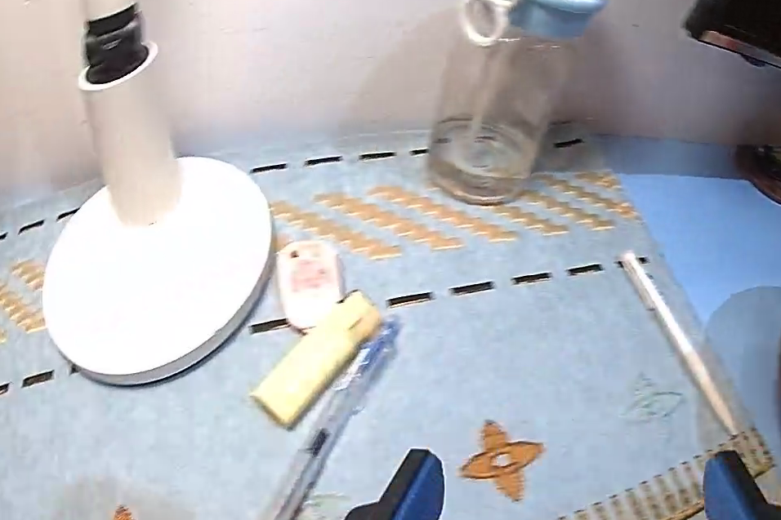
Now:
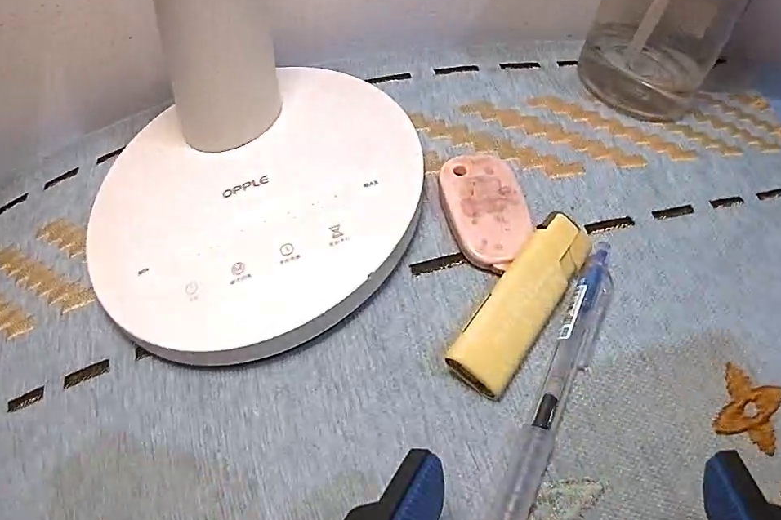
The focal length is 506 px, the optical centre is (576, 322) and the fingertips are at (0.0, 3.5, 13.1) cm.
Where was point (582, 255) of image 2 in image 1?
[372, 325]
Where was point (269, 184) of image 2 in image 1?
[162, 254]
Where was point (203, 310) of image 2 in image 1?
[112, 341]
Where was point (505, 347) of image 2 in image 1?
[295, 392]
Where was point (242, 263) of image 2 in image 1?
[140, 310]
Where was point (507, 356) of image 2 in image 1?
[296, 398]
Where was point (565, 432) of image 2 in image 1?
[333, 458]
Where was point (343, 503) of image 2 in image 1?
[181, 490]
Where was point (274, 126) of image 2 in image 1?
[171, 212]
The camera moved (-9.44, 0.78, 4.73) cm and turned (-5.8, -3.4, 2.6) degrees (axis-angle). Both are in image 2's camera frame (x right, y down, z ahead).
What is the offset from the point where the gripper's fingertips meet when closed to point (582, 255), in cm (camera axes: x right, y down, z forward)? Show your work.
Match in image 1: (372, 325)
Lens distortion: too large to triangulate
Depth ≈ 20.5 cm
Right of the camera = (x - centre x) · depth / focal length = (582 - 576) · 20.5 / 506 = 0.2 cm
Down from the camera = (y - centre y) · depth / focal length = (255 - 322) · 20.5 / 506 = -2.7 cm
From the fingertips = (right, down, depth) - fingertips = (0.2, -2.7, 20.5) - (0.0, 3.5, 13.1) = (0.2, -6.2, 7.4) cm
If I closed now, would that point be between the fingertips? no
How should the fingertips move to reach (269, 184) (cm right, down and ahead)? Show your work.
Match in image 1: (162, 254)
Lens distortion: too large to triangulate
Depth ≈ 16.9 cm
Right of the camera ≈ -12.3 cm
Down from the camera ≈ -5.5 cm
From the fingertips = (right, down, depth) - fingertips = (-12.3, -5.5, 16.9) - (0.0, 3.5, 13.1) = (-12.3, -9.0, 3.8) cm
If I closed now, would that point be between the fingertips? no
